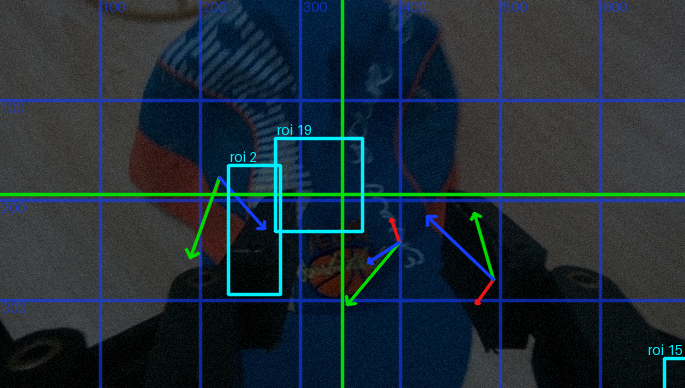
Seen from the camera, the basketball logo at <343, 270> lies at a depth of 156 mm.
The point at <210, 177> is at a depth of 188 mm.
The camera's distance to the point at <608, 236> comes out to 237 mm.
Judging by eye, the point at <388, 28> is 144 mm from the camera.
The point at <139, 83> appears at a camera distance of 243 mm.
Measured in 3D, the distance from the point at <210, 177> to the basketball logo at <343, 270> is 89 mm.
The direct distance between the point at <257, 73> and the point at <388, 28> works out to 57 mm.
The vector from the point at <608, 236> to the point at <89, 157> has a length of 348 mm.
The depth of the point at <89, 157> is 225 mm.
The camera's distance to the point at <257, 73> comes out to 143 mm.
